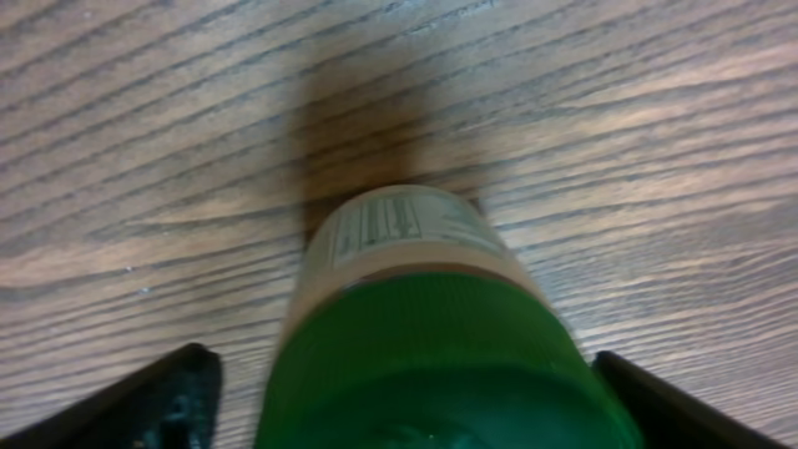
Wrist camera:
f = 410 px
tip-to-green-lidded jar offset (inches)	0.2 right, 1.2 up, 1.1 back
